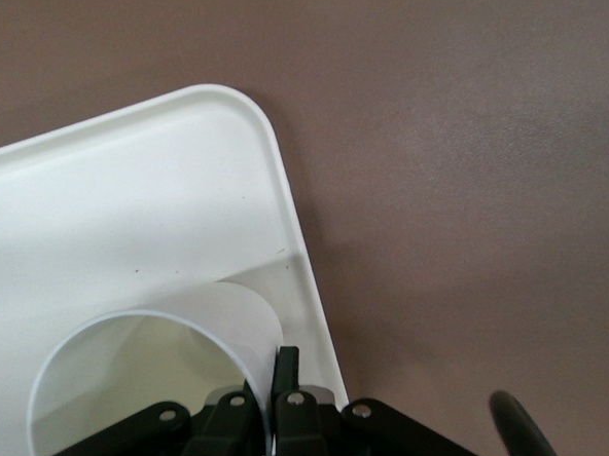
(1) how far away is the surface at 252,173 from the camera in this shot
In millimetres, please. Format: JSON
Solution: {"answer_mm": 193}
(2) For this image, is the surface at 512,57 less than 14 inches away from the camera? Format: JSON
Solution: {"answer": true}
